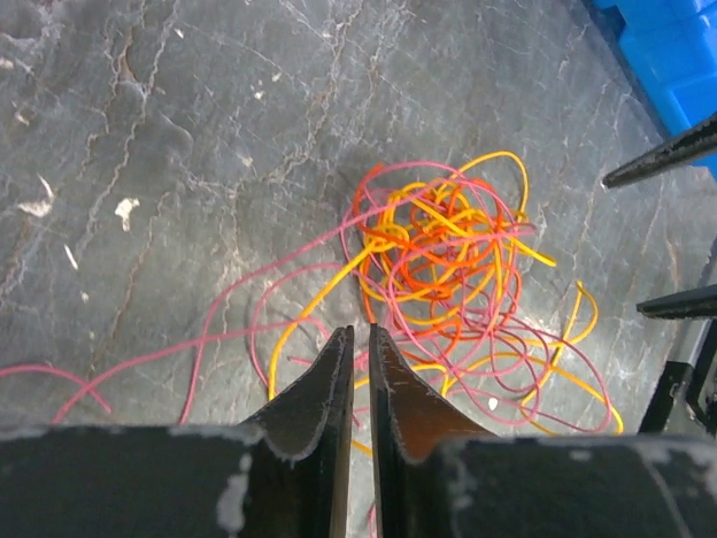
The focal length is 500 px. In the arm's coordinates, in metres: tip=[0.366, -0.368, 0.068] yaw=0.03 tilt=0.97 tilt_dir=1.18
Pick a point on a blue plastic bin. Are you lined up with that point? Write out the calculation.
Blue plastic bin: at (699, 45)
Spot straight below the gripper: (286, 322)
Gap right in the image ≈ 0.222 m
Gap up in the image ≈ 0.145 m
Image right, in the arm's axes = (cos(yaw), sin(yaw)) = (cos(0.03), sin(0.03)) = (1.000, 0.030)
Image up, in the arm's axes = (-sin(yaw), cos(yaw)) = (-0.030, 1.000)
Move = gap right · image right + gap up · image up = 0.222 · (1.000, 0.030) + 0.145 · (-0.030, 1.000) = (0.218, 0.152) m
Goal = tip + move = (0.366, -0.368) + (0.218, 0.152) = (0.584, -0.216) m
Distance to move = √(0.218² + 0.152²) = 0.266 m
Lined up (within 0.02 m)? 0.266 ≥ 0.02, so no
